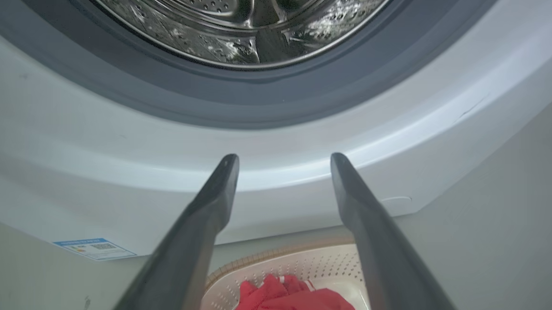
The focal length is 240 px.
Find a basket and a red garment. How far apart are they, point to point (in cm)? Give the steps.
Basket: at (322, 263), depth ≈ 36.7 cm
Red garment: at (280, 303), depth ≈ 30.2 cm
Offset across the image ≈ 6.7 cm
Depth offset = 36.7 − 30.2 = 6.5 cm
Distance = √(offset across the image² + depth offset²) = √(6.7² + 6.5²) = 9.3 cm
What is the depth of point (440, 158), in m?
0.29
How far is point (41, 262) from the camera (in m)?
0.41
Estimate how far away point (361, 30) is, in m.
0.24
